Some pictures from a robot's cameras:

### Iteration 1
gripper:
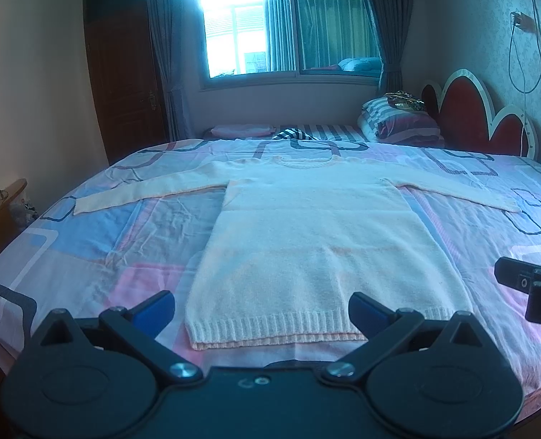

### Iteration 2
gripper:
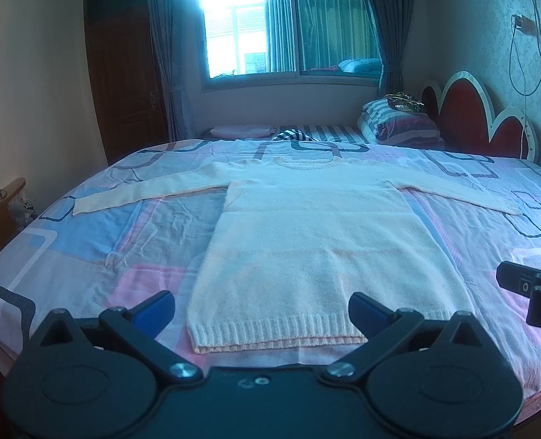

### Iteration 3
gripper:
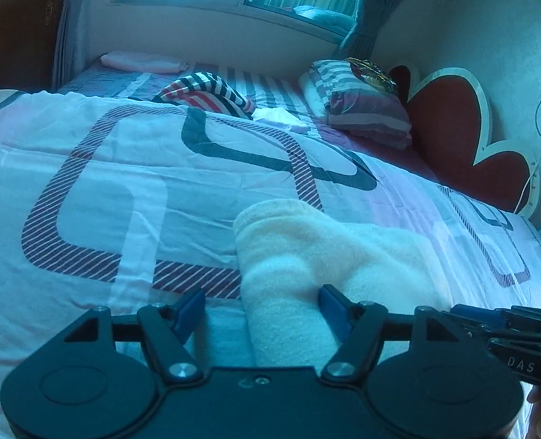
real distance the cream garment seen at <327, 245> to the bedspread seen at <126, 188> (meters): 0.16
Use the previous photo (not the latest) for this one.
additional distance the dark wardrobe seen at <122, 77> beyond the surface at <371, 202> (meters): 1.51
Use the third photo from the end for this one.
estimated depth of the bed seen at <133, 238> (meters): 0.42
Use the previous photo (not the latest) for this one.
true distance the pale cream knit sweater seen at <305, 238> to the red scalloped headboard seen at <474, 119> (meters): 1.66
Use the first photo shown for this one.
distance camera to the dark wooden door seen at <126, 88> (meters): 2.07
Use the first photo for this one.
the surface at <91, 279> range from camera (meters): 0.33
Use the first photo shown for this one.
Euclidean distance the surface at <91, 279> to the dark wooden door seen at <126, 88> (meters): 2.48
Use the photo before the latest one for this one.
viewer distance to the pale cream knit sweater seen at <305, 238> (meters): 0.40
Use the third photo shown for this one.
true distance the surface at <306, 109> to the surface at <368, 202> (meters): 1.12
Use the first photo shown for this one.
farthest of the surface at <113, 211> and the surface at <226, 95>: surface at <226, 95>
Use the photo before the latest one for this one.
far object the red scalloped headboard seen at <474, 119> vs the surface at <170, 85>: surface at <170, 85>
